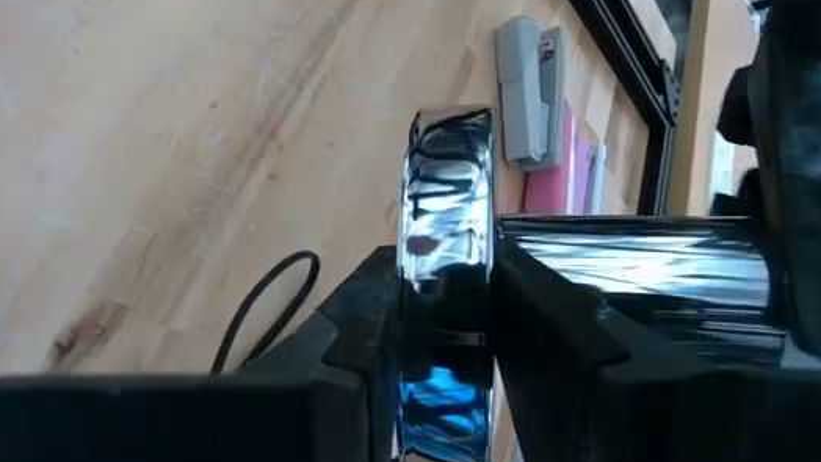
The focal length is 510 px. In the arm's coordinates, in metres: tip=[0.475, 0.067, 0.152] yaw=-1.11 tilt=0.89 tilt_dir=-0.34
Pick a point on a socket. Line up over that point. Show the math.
Socket: pixel (447, 190)
Spot straight below the gripper: (185, 283)
Error right in the image ≈ -0.013 m (measured in the arm's xy plane; from this camera angle, the point appears right of the landing spot)
Error up in the image ≈ 0.014 m
Image right, in the arm's axes = (cos(yaw), sin(yaw)) = (cos(-1.11), sin(-1.11)) = (0.445, -0.896)
Image up, in the arm's axes = (-sin(yaw), cos(yaw)) = (0.896, 0.445)
Move = error right × image right + error up × image up = -0.013 × (0.445, -0.896) + 0.014 × (0.896, 0.445) = (0.007, 0.018) m
Goal = tip + move = (0.475, 0.067) + (0.007, 0.018) = (0.482, 0.085) m
Distance to move = √(0.007² + 0.018²) = 0.019 m
Lined up to begin with (within 0.02 m)? 0.019 < 0.02, so yes
